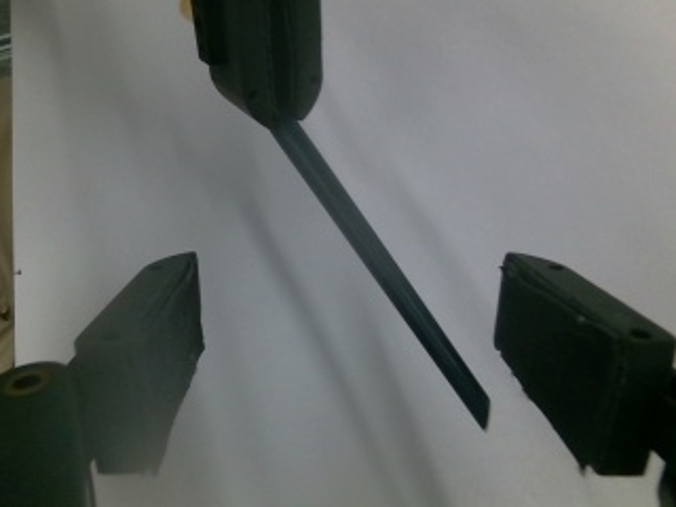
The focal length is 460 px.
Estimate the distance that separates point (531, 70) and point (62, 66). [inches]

9.2 in.

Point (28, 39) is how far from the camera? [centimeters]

23.4 cm.

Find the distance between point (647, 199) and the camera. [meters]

0.199 m.

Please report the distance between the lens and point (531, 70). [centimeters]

22.6 cm.

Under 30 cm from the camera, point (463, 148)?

Yes.

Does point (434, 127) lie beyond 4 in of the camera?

Yes.

